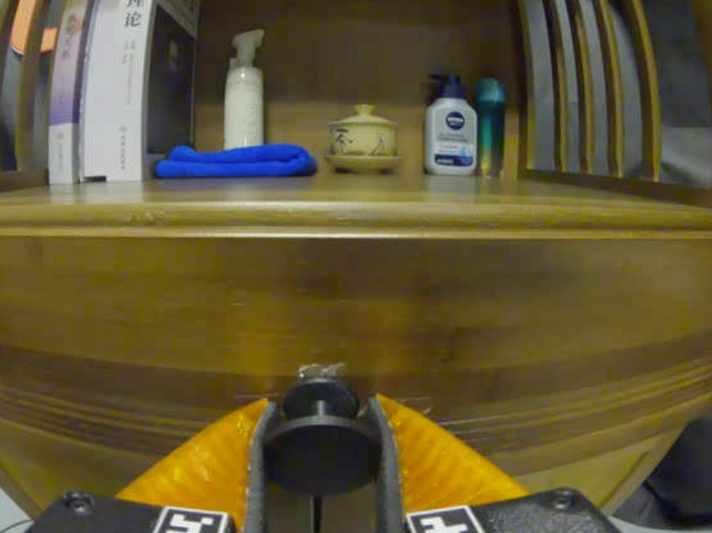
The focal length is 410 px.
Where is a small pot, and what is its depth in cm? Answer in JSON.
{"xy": [364, 132], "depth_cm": 40.1}
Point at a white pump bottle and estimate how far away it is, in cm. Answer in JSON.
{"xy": [246, 123], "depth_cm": 42.7}
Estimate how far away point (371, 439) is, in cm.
10.2
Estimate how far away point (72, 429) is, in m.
0.146
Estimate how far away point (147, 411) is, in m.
0.144
